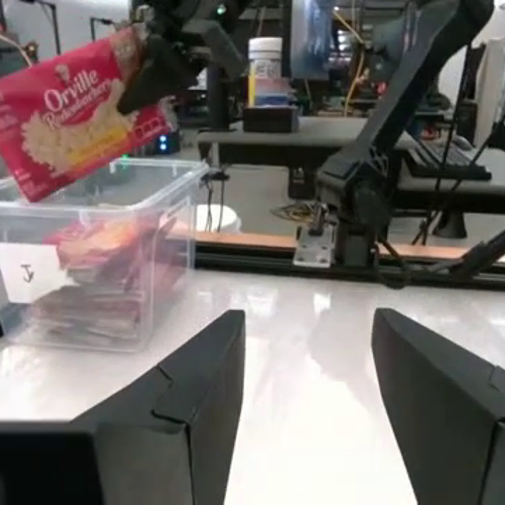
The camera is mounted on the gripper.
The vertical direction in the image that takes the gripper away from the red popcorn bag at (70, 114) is down.
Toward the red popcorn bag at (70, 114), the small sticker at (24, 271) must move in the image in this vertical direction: up.
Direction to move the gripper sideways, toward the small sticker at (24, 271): left.
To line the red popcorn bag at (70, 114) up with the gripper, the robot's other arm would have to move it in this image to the right.
